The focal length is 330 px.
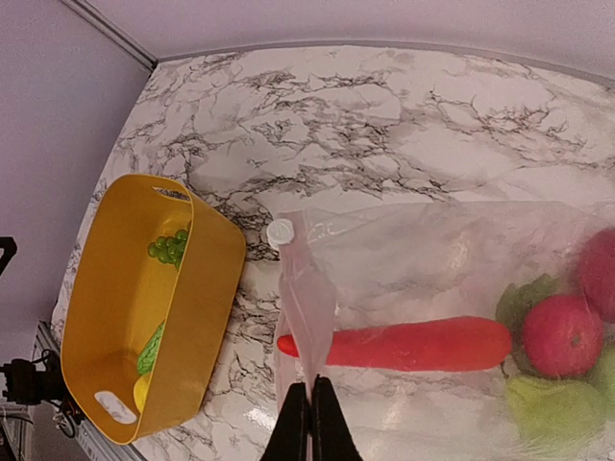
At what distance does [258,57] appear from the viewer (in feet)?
1.696

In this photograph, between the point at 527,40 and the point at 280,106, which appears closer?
the point at 527,40

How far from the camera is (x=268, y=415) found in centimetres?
33.5

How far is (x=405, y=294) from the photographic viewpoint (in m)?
0.315

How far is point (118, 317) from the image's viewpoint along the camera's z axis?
0.446 meters

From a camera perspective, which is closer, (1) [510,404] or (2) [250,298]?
(1) [510,404]

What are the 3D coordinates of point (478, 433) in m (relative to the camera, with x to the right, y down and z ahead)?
(0.167, 0.193, 0.238)

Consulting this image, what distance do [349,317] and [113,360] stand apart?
0.368 metres

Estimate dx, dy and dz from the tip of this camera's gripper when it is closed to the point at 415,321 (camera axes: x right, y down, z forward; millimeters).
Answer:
(112, 39, 207)

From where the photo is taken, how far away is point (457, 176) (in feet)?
1.051

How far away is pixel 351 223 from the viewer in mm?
358

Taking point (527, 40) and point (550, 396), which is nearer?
point (550, 396)

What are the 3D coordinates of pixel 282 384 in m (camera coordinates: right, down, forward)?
(-0.018, 0.173, 0.338)

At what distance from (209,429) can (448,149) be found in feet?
1.462

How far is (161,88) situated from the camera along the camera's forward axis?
636mm

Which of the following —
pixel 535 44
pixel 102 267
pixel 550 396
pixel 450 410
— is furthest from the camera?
pixel 102 267

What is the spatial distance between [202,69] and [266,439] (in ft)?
2.075

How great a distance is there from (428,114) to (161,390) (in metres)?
0.421

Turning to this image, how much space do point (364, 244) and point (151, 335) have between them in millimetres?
336

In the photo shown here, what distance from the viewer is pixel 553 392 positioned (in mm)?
210

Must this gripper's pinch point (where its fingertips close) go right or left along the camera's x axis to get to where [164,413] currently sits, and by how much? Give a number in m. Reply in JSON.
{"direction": "left", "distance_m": 0.147}

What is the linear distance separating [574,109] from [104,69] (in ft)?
2.976

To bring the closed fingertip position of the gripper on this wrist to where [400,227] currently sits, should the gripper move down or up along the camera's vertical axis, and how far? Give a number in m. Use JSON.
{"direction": "up", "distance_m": 0.052}

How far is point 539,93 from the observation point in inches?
11.65

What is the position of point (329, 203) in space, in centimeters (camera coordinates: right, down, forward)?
(3.4, -2.8, 37.9)

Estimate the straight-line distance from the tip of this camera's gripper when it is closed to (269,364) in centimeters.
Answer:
28.2

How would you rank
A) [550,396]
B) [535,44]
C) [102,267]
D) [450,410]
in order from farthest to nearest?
[102,267], [535,44], [450,410], [550,396]
